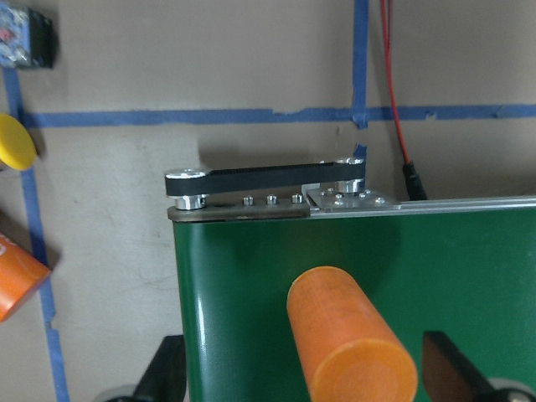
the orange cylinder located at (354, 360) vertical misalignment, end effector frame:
Down by 0.9 cm
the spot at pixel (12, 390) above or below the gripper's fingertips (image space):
Below
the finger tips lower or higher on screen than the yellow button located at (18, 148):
Lower
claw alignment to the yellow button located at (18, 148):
Left by 17.5 cm, up by 8.2 cm
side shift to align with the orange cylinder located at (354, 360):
Right by 2.3 cm
